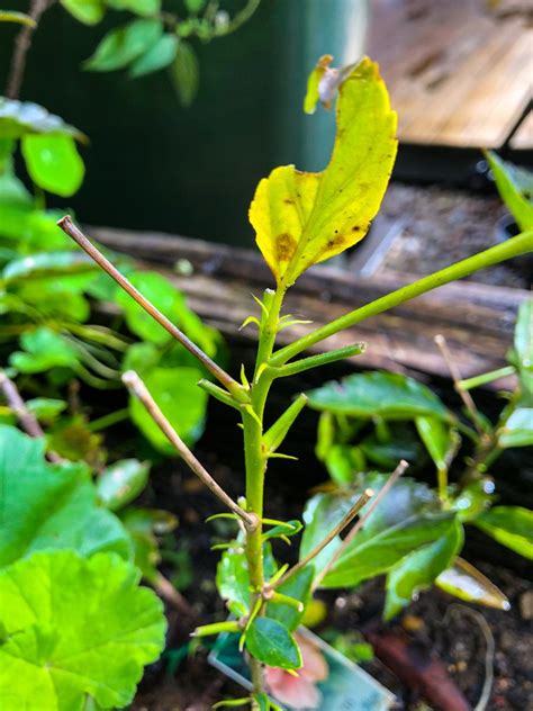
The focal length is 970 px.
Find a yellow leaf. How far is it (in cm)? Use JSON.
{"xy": [333, 192], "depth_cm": 31.1}
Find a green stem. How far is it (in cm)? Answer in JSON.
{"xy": [260, 451], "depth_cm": 35.3}
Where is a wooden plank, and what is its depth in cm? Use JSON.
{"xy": [333, 298], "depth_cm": 69.5}
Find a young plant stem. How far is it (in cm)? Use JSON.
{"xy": [152, 309], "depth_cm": 31.2}
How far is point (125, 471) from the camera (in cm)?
60.8
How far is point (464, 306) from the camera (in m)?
0.673
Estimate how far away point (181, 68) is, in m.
0.767
